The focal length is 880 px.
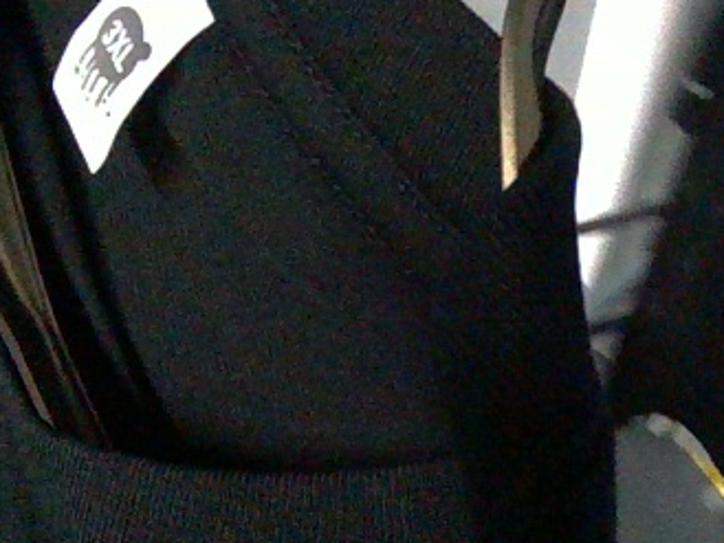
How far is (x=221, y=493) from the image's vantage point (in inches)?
4.05

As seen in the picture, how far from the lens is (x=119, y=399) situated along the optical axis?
0.414 ft

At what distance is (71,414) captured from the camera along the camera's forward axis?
0.405 ft

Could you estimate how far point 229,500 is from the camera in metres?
0.102

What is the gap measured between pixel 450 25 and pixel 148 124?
5.2cm

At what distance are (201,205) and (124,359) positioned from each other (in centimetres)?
2.6

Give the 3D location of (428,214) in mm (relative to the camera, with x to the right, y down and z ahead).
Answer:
(7, -6, 93)

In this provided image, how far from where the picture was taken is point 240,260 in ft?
0.382

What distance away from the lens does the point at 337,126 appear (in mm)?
100

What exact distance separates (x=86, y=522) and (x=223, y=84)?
0.059 meters

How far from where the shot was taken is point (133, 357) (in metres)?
0.129

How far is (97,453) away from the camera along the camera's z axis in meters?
0.112

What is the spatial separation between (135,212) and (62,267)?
1.7 centimetres

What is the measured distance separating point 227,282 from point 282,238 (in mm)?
11

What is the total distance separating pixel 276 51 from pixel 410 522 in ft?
0.183

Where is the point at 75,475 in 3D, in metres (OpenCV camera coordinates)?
(-0.036, 0.026, 0.111)

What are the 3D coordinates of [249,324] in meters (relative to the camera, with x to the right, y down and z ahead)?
(-0.014, 0.007, 0.114)

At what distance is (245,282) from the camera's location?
0.379 ft
